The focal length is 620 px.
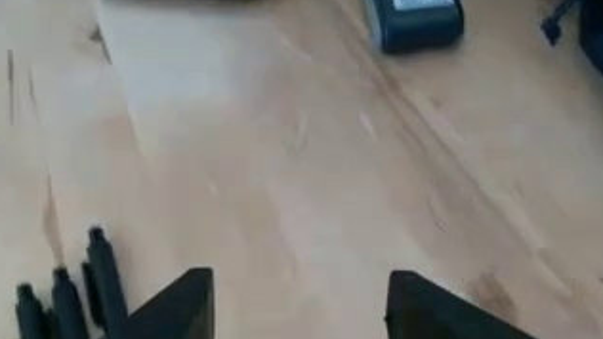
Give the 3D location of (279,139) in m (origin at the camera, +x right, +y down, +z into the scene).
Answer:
(-0.010, -0.013, 0.280)

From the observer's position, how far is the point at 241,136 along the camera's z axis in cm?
28.3

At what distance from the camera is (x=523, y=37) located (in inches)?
12.27

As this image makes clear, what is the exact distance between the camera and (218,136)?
28.4cm

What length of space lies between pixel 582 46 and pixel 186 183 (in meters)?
0.19

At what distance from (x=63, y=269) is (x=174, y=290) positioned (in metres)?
0.16

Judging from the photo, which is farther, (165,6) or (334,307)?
(165,6)

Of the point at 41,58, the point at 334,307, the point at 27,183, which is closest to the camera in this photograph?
the point at 334,307

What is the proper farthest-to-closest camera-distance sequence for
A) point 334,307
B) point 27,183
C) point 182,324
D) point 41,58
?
point 41,58
point 27,183
point 334,307
point 182,324

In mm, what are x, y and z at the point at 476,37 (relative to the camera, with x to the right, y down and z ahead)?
(84, -64, 315)

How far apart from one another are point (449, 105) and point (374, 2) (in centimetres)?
6.4

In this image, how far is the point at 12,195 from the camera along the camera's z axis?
0.890 feet

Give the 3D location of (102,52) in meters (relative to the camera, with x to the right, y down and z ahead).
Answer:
(-0.109, -0.064, 0.334)

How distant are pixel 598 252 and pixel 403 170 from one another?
0.08 m

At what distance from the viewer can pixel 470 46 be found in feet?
1.02

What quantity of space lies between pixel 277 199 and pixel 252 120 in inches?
1.90

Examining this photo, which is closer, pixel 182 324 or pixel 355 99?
pixel 182 324

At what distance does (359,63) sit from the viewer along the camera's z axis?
30.8 cm

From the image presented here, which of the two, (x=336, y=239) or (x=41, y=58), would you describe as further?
(x=41, y=58)

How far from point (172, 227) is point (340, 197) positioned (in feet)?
0.23

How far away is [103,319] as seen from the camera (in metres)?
0.22

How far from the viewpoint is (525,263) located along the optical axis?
0.23 m

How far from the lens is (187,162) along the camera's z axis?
0.903 feet
